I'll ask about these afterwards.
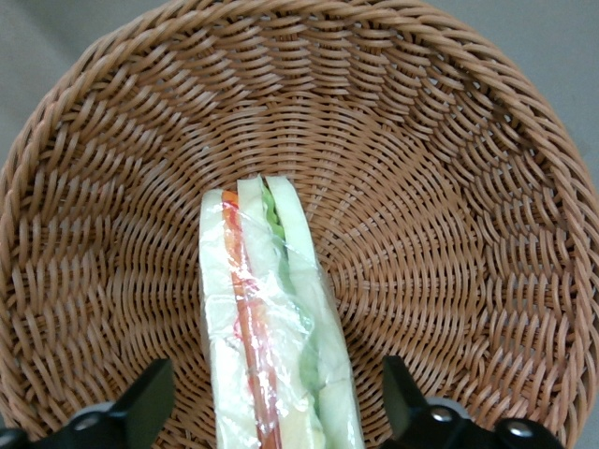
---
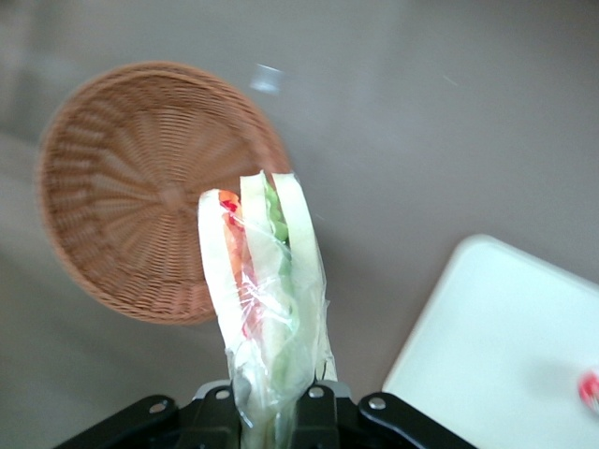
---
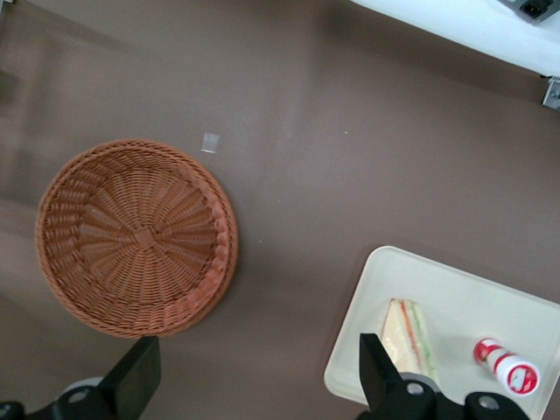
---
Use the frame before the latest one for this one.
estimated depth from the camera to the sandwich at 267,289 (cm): 14
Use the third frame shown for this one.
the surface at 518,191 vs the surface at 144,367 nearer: surface at 144,367
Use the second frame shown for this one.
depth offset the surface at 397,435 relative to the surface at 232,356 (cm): -4
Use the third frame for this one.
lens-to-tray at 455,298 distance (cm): 56
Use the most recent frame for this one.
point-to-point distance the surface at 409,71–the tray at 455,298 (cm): 38
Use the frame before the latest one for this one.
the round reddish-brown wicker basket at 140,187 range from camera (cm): 45
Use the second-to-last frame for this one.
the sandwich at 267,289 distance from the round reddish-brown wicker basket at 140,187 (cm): 37
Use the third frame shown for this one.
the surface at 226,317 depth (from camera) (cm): 56
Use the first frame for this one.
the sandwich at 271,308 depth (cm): 14
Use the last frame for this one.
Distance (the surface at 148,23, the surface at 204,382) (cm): 59
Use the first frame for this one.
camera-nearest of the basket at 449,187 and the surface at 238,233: surface at 238,233
